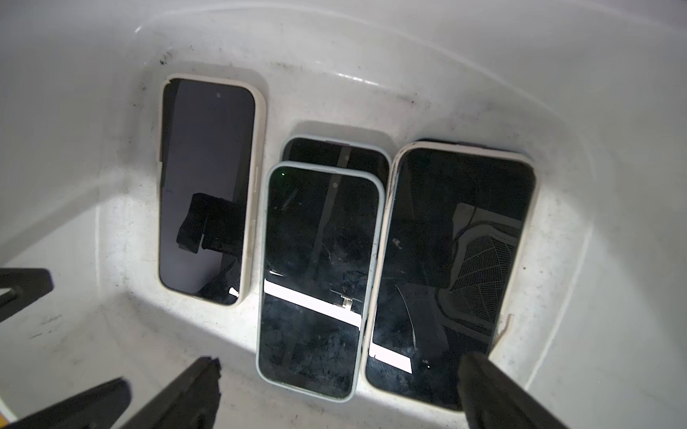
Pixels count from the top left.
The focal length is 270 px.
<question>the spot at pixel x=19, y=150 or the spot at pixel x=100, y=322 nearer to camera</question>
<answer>the spot at pixel x=19, y=150</answer>
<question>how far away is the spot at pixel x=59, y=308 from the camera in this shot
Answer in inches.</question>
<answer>7.9 inches</answer>
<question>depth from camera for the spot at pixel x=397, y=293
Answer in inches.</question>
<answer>6.7 inches</answer>
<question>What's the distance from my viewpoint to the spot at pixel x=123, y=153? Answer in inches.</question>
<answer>8.3 inches</answer>
